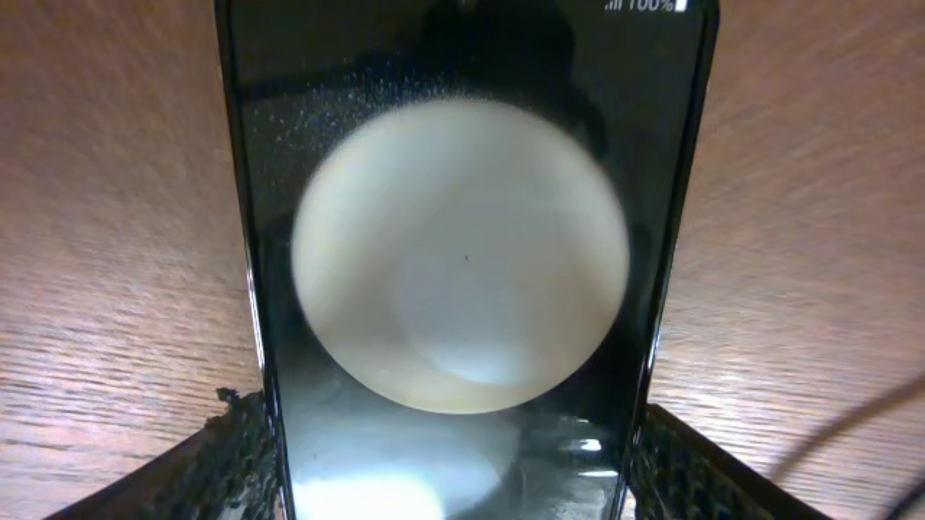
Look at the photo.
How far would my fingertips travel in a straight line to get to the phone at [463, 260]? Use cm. 3.9cm.
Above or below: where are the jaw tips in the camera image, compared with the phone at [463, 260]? Below.
